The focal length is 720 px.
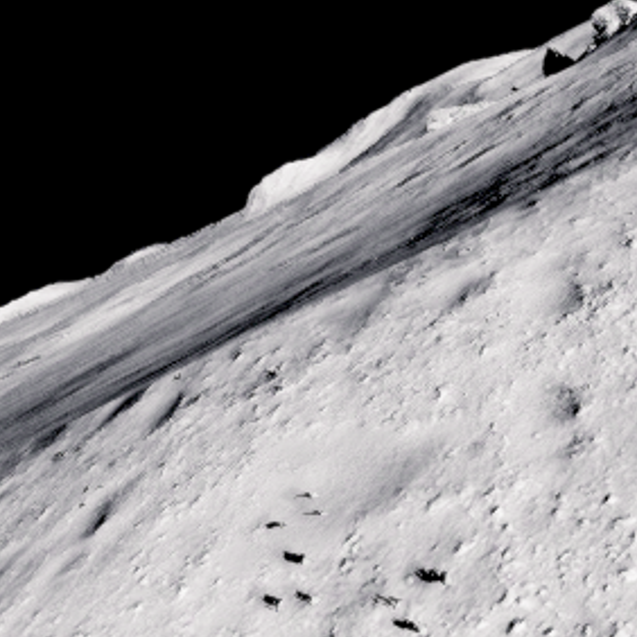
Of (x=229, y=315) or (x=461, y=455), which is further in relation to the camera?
(x=229, y=315)

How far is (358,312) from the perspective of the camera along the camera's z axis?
750 centimetres

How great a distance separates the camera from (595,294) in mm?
5941

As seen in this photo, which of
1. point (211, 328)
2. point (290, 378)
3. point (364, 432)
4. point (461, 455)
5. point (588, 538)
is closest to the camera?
point (588, 538)

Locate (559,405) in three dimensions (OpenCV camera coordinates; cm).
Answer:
(174, 62, 505)

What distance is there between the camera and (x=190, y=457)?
21.7 feet

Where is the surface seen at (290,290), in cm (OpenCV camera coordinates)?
(-43, -49, 1263)

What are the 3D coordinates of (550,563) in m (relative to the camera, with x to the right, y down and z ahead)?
(1.32, 1.38, 3.99)

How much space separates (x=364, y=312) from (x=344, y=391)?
128cm

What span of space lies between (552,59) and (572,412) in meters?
68.0

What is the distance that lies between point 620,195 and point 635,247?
153cm

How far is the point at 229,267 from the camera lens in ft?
76.5

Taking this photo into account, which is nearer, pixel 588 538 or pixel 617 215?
pixel 588 538

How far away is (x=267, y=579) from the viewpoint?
4956 mm

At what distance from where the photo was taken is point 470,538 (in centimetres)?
445

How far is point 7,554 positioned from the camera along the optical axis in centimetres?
704

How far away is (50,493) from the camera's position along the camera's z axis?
25.0 feet

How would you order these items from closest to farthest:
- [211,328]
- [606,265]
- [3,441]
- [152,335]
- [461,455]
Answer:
[461,455] < [606,265] < [3,441] < [211,328] < [152,335]

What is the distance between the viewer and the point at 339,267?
40.2ft

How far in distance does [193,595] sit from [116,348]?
12.8 m

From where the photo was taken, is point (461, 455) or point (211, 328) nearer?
point (461, 455)

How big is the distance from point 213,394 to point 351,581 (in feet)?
10.5

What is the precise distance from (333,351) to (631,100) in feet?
35.3
